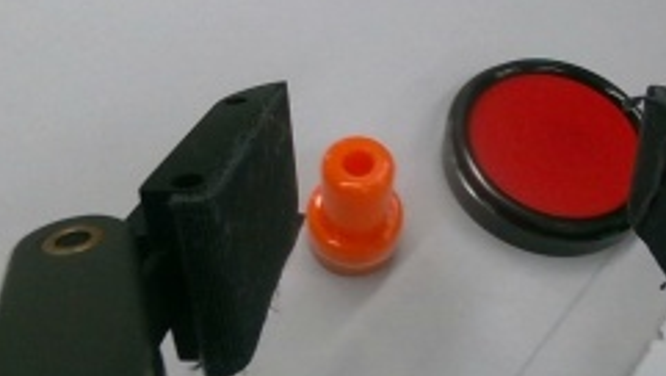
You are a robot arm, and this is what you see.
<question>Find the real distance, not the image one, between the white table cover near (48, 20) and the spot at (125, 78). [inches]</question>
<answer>1.5 in.</answer>
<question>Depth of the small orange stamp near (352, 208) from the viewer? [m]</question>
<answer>0.146 m.</answer>
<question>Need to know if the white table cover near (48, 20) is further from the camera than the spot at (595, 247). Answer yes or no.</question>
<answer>Yes.</answer>
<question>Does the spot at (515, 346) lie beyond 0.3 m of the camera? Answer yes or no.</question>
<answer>No.</answer>
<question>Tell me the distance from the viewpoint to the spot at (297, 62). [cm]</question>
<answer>20.7 cm.</answer>
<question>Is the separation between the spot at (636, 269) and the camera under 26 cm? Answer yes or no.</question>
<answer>Yes.</answer>
